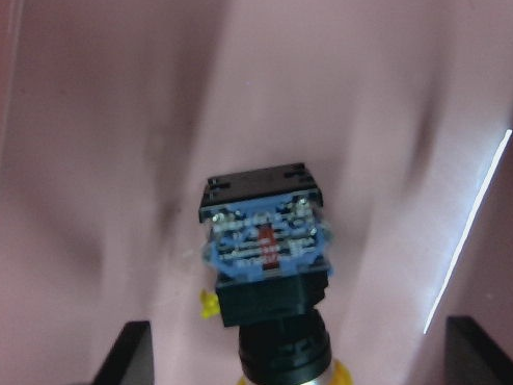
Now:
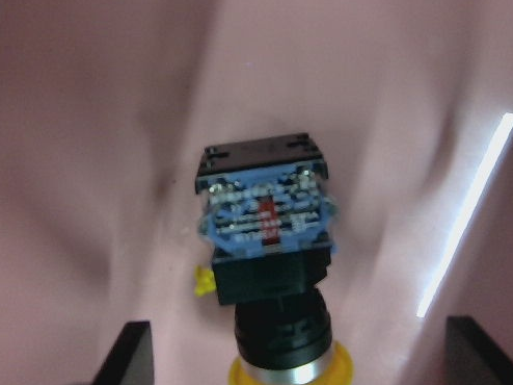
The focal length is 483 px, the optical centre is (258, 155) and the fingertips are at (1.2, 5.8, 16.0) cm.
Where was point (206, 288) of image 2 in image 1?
[210, 311]
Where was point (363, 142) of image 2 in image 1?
[353, 167]
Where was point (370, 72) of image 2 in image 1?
[358, 104]
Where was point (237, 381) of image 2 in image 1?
out of view
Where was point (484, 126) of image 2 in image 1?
[471, 152]
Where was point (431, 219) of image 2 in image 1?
[423, 239]
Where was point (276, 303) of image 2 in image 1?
[277, 324]
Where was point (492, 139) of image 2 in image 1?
[482, 165]
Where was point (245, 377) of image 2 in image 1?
out of view
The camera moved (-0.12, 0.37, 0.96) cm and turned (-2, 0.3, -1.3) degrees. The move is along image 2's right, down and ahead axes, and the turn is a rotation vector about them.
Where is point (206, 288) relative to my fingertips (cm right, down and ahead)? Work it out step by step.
Match in image 1: (210, 311)
Lens distortion: small
Without the rotation = (210, 311) rotated by (2, -0.3, 1.3) degrees = (205, 292)
Disparity in y = 292 - 288 = 4 px, too small to triangulate
Depth by eye ≈ 14.3 cm
Right of the camera = (x - centre x) × depth / focal length = (206 - 258) × 14.3 / 483 = -1.5 cm
Down from the camera = (y - centre y) × depth / focal length = (288 - 155) × 14.3 / 483 = 3.9 cm
Offset = (right, down, depth) - fingertips = (-1.5, 3.9, 14.3) - (1.2, 5.8, 16.0) = (-2.7, -1.9, -1.7) cm
Between the fingers? no
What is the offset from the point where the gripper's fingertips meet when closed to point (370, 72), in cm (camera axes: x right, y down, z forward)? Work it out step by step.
Match in image 1: (358, 104)
Lens distortion: small
Without the rotation = (358, 104) rotated by (2, -0.3, 1.3) degrees = (357, 89)
Disparity in y = 89 - 72 = 17 px
Pixels from centre = 89 - 155 = -66 px
Depth = (focal length × move down - pixels from centre × move ahead) / disparity = (483 × 0.37 - (-66) × 0.96) / 17 = (178.71 - (-63.36)) / 17 = 242.07 / 17 = 14.2 cm
Right of the camera = (x - centre x) × depth / focal length = (370 - 258) × 14.2 / 483 = 3.3 cm
Down from the camera = (y - centre y) × depth / focal length = (72 - 155) × 14.2 / 483 = -2.4 cm
Offset = (right, down, depth) - fingertips = (3.3, -2.4, 14.2) - (1.2, 5.8, 16.0) = (2.1, -8.2, -1.8) cm
Between the fingers? no
